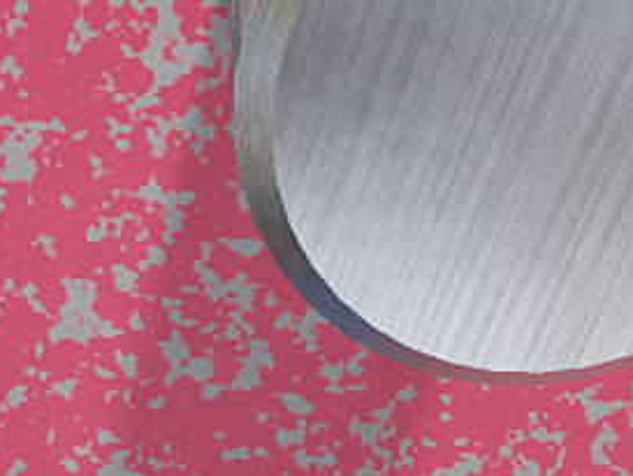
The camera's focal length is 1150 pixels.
<question>In terms of distance to the camera, which is greater: the spot at pixel (x=205, y=435) or the spot at pixel (x=583, y=247)?</question>
<answer>The spot at pixel (x=205, y=435) is more distant.</answer>
<question>I'd like to know which is nearer the camera: the spot at pixel (x=177, y=177) or the can at (x=539, y=63).</question>
<answer>The can at (x=539, y=63), it seems.</answer>
<question>In this picture, how far from the camera is the spot at pixel (x=548, y=103)?</question>
<answer>It's 0.122 metres away.</answer>
<question>Say how far the can at (x=539, y=63) is from the spot at pixel (x=548, y=103).</question>
<answer>0.004 metres or so.</answer>
